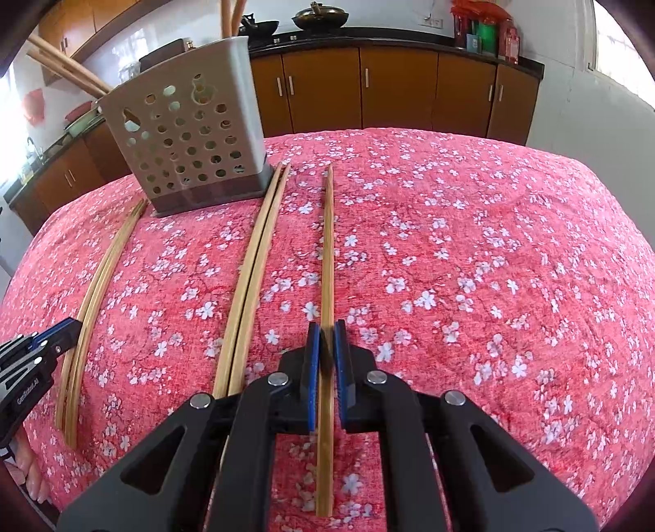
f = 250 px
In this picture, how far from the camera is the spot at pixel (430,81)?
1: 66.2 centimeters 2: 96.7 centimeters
2
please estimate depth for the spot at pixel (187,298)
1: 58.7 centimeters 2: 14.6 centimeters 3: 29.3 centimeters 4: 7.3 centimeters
2
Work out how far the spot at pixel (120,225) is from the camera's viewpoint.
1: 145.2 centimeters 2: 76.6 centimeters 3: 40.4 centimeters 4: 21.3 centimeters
4
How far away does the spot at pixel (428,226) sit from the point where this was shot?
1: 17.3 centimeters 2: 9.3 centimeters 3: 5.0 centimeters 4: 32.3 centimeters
1
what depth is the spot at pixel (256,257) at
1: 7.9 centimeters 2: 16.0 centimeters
2
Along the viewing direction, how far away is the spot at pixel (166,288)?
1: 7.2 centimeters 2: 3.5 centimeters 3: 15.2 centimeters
3
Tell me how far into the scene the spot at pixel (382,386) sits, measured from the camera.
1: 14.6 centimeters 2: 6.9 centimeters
2
